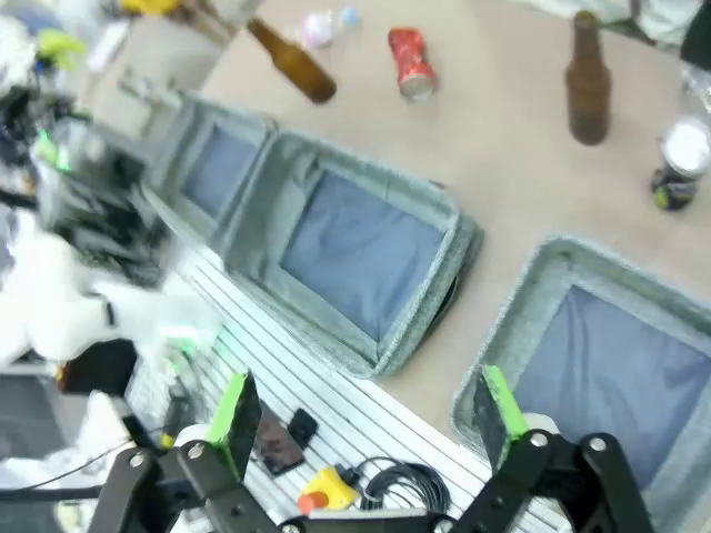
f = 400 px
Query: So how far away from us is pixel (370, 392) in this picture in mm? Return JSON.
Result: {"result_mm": 663}
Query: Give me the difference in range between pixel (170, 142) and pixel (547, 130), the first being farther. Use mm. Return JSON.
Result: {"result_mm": 286}
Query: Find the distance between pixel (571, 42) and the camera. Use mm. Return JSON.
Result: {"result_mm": 448}
